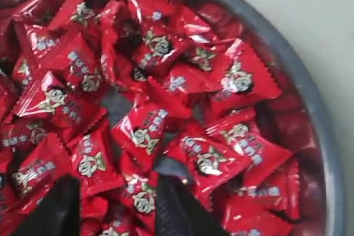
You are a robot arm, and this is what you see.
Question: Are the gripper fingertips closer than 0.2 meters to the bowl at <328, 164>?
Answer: Yep

